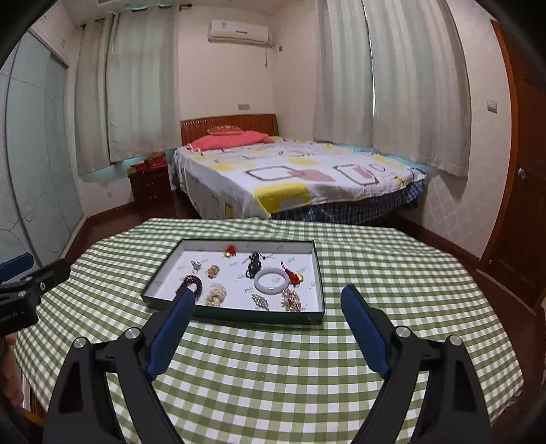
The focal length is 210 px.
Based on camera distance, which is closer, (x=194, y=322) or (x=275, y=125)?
(x=194, y=322)

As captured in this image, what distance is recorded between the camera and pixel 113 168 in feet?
6.27

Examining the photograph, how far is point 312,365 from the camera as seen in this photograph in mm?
242

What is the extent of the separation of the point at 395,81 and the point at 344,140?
0.82 metres

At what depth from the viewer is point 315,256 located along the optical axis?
1.413ft

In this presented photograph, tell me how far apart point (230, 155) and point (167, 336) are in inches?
61.71

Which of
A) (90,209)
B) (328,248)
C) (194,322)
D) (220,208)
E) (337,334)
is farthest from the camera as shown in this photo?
(90,209)

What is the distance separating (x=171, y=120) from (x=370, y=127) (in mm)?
2127

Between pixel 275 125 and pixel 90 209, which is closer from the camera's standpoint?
pixel 90 209

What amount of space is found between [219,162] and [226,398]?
1.29 meters

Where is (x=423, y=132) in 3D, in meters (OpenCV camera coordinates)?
(1.121, -0.686, 1.159)

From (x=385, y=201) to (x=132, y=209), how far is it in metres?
2.57

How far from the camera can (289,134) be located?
8.912 feet

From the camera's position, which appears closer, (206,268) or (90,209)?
(206,268)

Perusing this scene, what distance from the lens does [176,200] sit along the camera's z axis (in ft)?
7.54

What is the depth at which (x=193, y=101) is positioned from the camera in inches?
86.55

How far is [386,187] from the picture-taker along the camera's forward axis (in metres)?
1.08

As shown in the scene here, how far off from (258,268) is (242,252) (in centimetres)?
7.4

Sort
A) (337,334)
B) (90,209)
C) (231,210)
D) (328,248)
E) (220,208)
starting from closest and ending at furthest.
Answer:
(337,334) < (328,248) < (231,210) < (220,208) < (90,209)

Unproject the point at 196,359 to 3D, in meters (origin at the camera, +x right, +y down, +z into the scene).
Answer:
(-0.113, 0.203, 0.248)

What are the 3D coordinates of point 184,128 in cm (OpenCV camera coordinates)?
(-106.6, -116.4, 222.3)

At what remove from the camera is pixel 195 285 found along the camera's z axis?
39.3cm

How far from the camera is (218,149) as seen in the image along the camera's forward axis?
2067 millimetres
